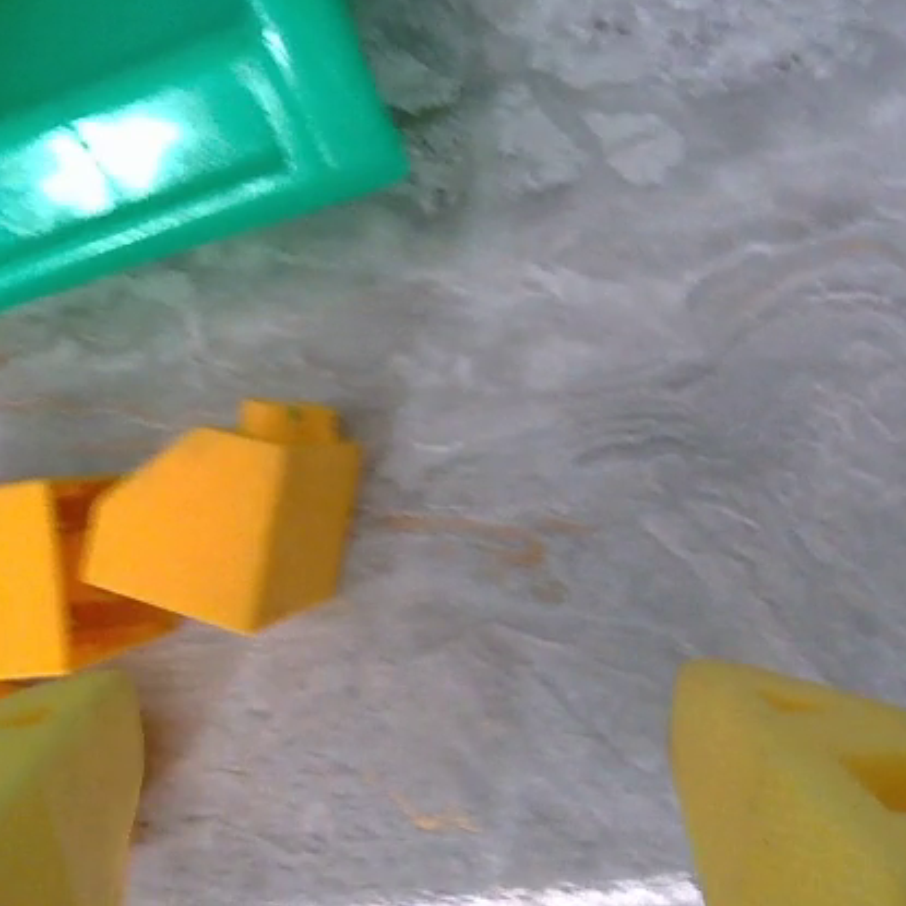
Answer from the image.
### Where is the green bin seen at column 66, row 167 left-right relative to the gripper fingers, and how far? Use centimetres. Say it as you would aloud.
Left: five centimetres

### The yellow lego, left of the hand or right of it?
Left

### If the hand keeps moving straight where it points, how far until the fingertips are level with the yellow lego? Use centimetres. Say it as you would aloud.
Four centimetres

